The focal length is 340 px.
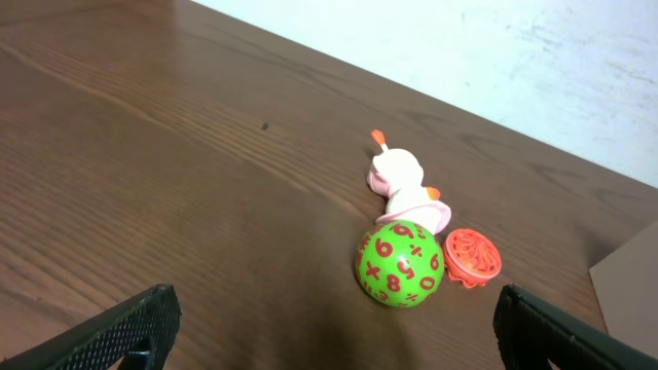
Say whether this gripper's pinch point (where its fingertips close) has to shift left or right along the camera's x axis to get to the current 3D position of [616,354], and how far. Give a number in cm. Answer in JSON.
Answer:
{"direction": "right", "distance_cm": 5.3}

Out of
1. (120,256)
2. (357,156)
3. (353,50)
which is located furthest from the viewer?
(353,50)

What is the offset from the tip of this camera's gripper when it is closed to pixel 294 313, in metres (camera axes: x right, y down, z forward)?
(-0.026, 0.060, 0.147)

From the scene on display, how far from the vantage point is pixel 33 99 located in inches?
13.23

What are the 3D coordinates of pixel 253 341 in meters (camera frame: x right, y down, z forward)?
(-0.052, 0.104, 0.222)

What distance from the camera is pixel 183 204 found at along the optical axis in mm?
288

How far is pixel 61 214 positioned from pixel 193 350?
152mm

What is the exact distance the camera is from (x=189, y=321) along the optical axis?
0.221m

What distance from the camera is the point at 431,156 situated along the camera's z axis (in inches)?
17.45

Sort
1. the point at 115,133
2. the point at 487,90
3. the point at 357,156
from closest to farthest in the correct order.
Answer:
the point at 115,133, the point at 357,156, the point at 487,90

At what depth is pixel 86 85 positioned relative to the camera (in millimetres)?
372

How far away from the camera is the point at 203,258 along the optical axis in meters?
0.256

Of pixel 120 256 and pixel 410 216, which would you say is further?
pixel 410 216

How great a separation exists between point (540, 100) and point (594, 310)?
350 millimetres

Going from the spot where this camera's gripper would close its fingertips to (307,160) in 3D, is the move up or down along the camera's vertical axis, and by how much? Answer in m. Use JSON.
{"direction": "up", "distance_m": 0.061}

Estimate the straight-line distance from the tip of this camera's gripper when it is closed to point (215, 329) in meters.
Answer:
0.160

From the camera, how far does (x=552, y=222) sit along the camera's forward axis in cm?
40.4

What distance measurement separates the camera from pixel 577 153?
22.14 inches

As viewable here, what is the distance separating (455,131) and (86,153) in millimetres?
469

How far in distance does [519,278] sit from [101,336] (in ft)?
1.144

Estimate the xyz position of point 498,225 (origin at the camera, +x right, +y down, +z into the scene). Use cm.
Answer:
(18.7, 4.5, 37.4)

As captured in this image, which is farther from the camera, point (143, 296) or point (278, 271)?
point (278, 271)

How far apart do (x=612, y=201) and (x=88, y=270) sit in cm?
62.7

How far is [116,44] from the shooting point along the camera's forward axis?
17.82 inches

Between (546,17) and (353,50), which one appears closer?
(546,17)

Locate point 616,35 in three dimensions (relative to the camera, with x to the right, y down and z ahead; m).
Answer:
(0.395, -0.208, 0.458)

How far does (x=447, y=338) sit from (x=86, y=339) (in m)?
0.253
